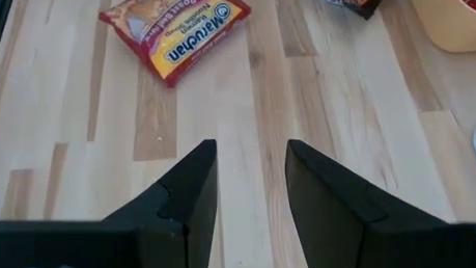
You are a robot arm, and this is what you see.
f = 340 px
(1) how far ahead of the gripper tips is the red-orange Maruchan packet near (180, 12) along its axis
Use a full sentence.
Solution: Measured along the approach axis, the fingertips are short of the red-orange Maruchan packet near (180, 12) by 31.5 centimeters.
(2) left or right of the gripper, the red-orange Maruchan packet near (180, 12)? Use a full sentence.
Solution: With respect to the fingers, the red-orange Maruchan packet near (180, 12) is located on the left.
